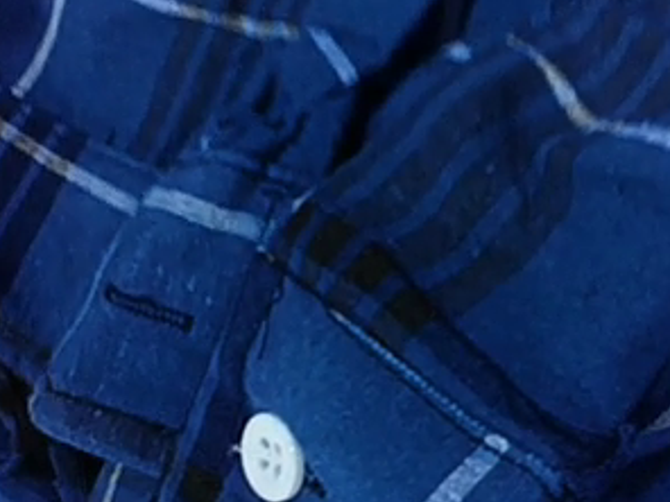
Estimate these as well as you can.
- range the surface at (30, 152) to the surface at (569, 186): 12.5 centimetres
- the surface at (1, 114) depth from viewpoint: 17.4 centimetres
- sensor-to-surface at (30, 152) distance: 17.2 centimetres
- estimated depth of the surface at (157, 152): 16.4 centimetres
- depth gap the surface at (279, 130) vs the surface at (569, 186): 3.4 centimetres
